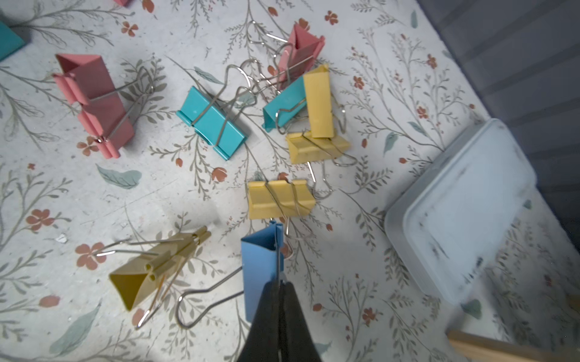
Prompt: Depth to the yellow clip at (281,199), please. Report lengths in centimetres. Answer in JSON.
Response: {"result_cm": 15.8}

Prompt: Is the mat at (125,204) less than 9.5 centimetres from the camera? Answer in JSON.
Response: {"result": false}

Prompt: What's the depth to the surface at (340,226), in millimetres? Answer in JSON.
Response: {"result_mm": 186}

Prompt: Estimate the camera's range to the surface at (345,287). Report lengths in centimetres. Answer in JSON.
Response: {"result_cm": 17.8}

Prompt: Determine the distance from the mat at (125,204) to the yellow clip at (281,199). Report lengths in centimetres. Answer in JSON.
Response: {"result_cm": 10.9}

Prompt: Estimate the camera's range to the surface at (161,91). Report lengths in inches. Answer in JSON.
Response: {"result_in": 6.3}

